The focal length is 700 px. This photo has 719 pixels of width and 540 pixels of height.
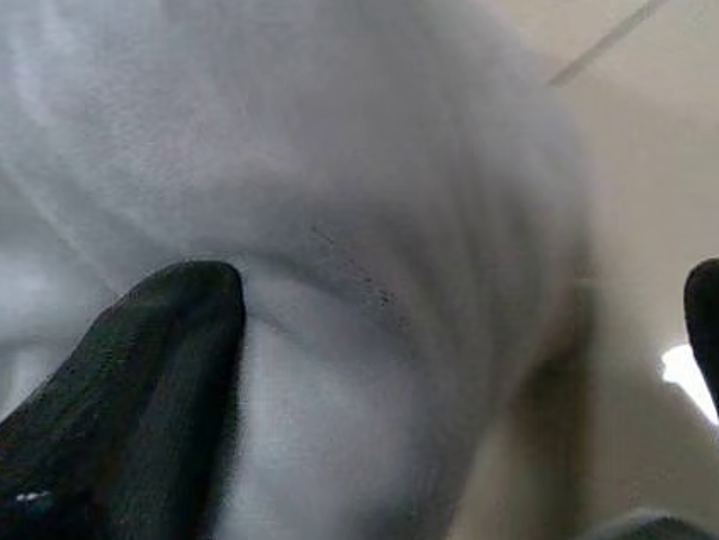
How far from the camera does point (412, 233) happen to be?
0.331ft

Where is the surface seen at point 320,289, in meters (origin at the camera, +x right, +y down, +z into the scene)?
(-0.005, 0.003, 0.093)

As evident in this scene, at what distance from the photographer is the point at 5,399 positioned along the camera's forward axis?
0.112 meters

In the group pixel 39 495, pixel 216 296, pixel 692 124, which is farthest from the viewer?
pixel 692 124

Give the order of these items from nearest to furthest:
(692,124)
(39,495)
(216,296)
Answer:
1. (39,495)
2. (216,296)
3. (692,124)

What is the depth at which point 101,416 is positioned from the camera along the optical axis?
68 mm

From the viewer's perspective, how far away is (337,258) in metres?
0.093

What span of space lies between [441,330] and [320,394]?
0.021 m

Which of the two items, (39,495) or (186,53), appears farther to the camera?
(186,53)

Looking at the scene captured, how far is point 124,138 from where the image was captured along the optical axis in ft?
0.315

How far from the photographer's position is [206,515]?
0.288 ft

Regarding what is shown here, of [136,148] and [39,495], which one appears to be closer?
[39,495]

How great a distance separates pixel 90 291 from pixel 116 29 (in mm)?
37

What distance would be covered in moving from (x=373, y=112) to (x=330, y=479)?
5.0cm

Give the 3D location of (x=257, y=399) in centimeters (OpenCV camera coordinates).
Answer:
(-1.3, 1.7, 9.3)

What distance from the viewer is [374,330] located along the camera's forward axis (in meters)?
0.095

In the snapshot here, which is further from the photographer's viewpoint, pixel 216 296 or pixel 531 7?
pixel 531 7

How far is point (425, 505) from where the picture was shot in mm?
96

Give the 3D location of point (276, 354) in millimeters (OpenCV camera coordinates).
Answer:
(-11, 11, 94)

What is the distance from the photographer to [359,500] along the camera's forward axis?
0.092 m

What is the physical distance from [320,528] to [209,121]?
54 mm

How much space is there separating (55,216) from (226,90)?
0.107ft

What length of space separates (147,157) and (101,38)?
0.018 meters
